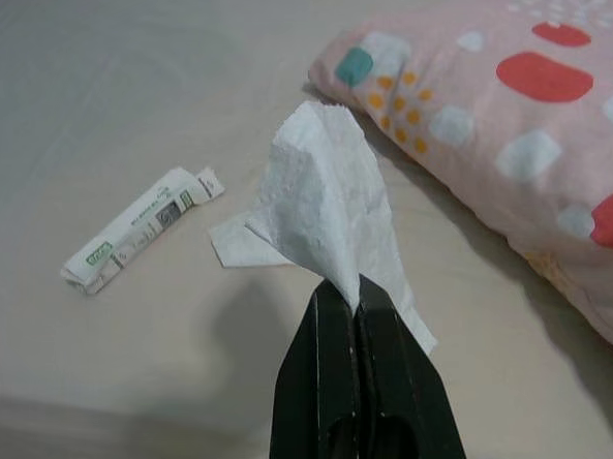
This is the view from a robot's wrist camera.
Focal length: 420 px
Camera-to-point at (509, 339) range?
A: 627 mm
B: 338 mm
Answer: B
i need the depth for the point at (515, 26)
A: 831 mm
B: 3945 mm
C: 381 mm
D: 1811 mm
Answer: C
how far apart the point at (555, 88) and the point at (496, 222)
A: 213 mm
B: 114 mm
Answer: B
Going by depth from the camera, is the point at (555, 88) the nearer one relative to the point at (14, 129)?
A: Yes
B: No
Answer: A
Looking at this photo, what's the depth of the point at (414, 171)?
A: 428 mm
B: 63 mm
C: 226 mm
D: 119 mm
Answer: A
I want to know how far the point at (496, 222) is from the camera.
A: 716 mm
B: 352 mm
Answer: B
